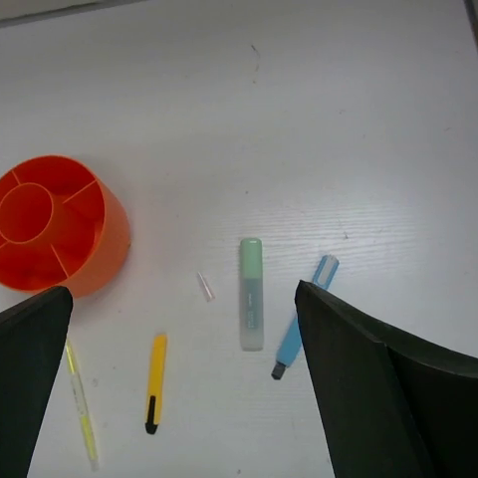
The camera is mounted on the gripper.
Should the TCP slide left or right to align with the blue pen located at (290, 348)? right
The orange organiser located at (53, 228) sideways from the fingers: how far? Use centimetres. 13.1 centimetres to the left
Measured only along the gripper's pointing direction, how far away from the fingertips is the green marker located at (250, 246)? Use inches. roughly 7.8 inches
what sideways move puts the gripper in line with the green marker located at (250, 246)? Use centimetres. 6.7 centimetres to the right
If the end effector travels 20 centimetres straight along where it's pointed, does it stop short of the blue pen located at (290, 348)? no
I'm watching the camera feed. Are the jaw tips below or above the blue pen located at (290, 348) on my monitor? above
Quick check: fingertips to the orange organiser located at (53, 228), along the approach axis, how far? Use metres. roughly 0.172 metres
